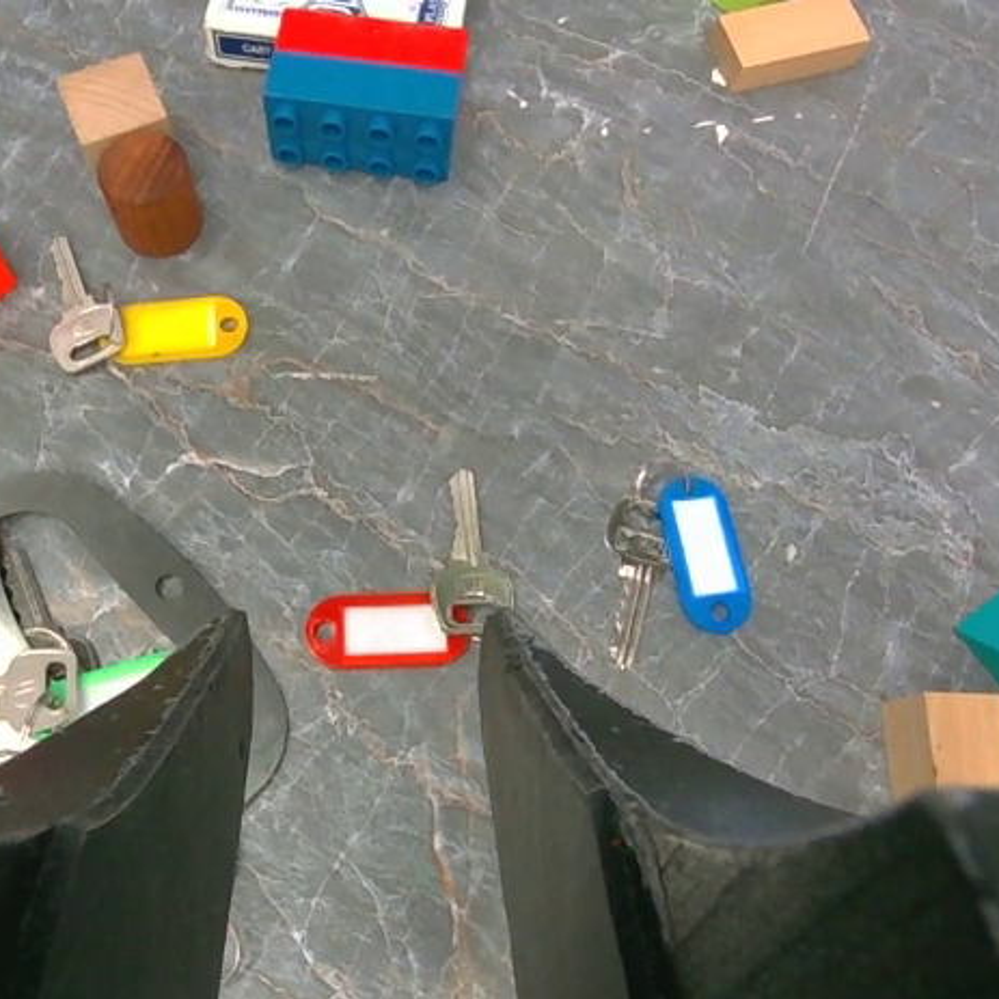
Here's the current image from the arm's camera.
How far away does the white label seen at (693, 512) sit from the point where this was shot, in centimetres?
28.2 centimetres.
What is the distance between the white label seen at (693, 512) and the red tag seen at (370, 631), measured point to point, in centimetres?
10.4 centimetres.
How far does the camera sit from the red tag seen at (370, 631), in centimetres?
27.3 centimetres.
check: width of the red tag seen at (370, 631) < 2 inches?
Yes.
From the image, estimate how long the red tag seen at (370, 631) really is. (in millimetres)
40 millimetres.
